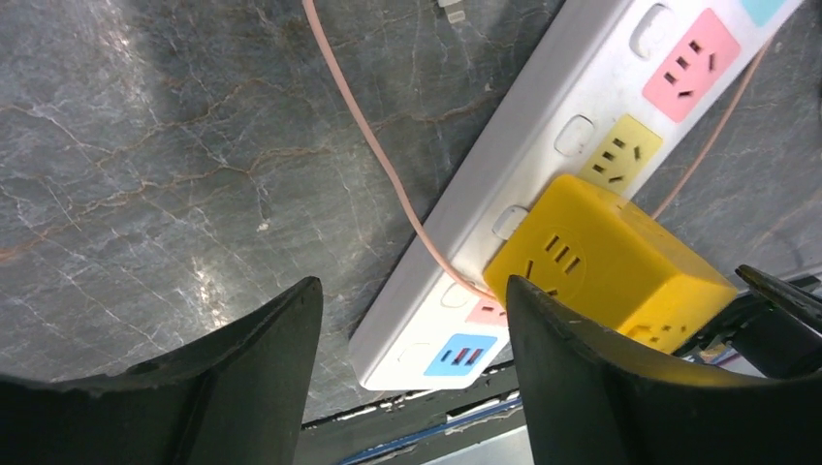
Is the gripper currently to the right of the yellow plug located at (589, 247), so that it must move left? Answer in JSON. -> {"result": false}
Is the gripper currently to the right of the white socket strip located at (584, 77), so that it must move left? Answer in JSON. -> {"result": false}
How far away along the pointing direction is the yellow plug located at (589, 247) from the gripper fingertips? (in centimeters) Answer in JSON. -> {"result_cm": 0.9}
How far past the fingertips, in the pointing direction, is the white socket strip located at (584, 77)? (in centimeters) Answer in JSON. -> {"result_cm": 5.1}
